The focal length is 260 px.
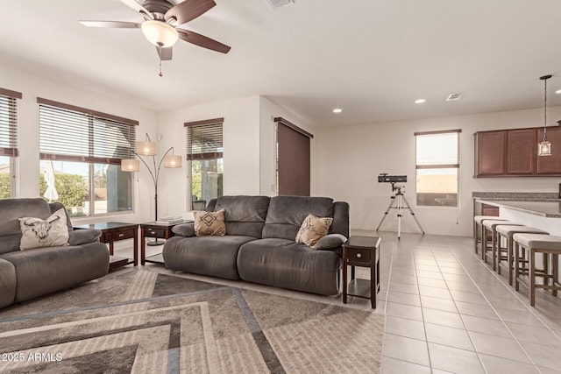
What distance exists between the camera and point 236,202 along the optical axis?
3.83m

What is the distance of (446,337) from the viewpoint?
1976mm

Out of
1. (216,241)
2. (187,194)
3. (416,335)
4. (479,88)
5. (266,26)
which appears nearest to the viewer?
(416,335)

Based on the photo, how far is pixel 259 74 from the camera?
12.2 feet

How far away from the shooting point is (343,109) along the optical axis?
5.41 m

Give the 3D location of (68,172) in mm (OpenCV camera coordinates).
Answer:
(-3376, -238, 4148)

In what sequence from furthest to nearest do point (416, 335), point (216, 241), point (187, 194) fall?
point (187, 194), point (216, 241), point (416, 335)

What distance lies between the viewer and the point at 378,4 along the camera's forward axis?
2.25 m

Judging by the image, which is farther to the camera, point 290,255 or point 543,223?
point 543,223

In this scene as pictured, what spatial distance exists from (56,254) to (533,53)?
19.1 feet

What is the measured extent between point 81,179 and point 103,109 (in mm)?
1269

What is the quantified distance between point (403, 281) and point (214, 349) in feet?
7.75

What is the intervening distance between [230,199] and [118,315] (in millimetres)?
2008

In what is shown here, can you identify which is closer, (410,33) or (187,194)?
(410,33)

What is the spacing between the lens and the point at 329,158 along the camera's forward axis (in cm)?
720

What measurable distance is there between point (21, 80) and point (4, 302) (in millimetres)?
2965

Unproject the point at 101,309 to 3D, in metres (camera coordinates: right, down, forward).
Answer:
(-1.66, 1.13, 2.40)

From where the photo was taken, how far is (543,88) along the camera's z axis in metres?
4.21

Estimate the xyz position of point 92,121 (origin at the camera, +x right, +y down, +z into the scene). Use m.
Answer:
(-3.21, -1.12, 4.44)

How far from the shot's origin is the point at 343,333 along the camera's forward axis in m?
2.01

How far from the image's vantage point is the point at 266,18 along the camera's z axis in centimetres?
246

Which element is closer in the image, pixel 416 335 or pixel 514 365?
pixel 514 365

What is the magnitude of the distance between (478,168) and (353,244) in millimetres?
4780
